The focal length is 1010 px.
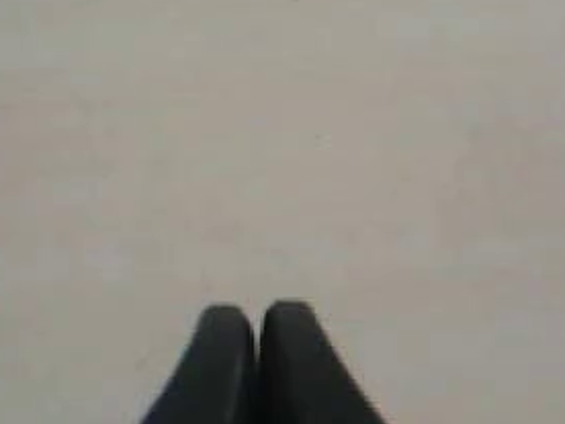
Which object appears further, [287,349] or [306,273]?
[306,273]

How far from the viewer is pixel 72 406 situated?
1.091 ft

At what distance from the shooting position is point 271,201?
0.406 metres

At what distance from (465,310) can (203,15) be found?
234 mm

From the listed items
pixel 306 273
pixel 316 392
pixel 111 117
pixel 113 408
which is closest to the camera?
pixel 316 392

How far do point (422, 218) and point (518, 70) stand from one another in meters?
0.118

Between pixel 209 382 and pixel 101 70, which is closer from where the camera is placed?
pixel 209 382

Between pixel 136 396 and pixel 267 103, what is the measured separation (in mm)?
168

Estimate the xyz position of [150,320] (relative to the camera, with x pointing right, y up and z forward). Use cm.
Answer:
(-4.6, -3.8, 36.0)

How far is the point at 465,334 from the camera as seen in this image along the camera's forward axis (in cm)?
35.2

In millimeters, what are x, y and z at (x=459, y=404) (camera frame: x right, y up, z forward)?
(56, -60, 330)

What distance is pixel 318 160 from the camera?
42.6 centimetres

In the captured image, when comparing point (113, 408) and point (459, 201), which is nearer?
point (113, 408)

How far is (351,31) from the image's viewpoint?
503mm

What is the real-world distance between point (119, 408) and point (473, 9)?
0.292 m

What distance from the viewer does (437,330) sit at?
0.354 metres

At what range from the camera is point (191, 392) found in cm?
9.5

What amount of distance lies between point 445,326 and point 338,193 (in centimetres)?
7.9

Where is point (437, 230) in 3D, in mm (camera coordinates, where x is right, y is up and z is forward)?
(59, -7, 392)

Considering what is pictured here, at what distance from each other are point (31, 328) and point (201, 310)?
60 millimetres

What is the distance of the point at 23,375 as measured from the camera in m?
0.343

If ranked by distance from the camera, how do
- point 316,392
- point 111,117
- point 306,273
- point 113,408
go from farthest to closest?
point 111,117 > point 306,273 > point 113,408 > point 316,392

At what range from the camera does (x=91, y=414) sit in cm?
33.1
